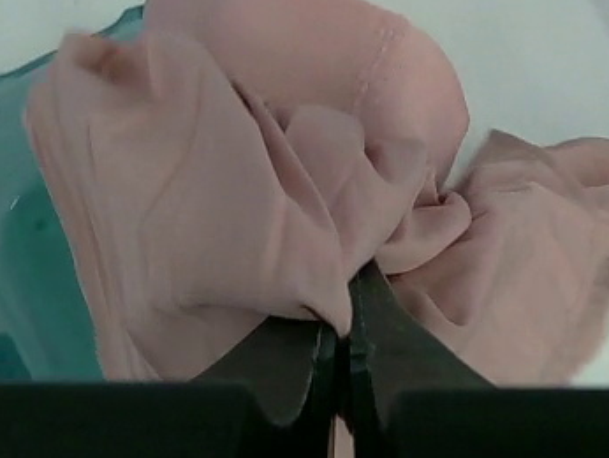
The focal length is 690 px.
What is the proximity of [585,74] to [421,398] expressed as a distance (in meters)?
0.553

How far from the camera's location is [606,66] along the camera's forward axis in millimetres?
529

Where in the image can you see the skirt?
(270,169)

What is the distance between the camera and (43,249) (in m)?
0.448

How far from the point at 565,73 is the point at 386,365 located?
1.647 ft

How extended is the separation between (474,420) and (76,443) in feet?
0.062

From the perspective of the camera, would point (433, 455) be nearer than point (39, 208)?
Yes

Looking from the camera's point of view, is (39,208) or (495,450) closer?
(495,450)

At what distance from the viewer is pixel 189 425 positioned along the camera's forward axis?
34mm

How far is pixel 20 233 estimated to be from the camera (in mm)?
446

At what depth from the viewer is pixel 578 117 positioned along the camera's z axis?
1.697 ft

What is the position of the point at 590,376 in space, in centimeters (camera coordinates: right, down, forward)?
(20.1, 10.3, 47.6)

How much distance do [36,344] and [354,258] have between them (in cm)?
34.4

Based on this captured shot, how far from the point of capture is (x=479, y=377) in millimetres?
79

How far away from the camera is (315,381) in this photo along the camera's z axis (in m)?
0.081

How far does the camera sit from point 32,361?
16.03 inches

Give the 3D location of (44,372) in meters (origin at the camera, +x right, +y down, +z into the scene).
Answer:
(-0.151, 0.083, 0.419)
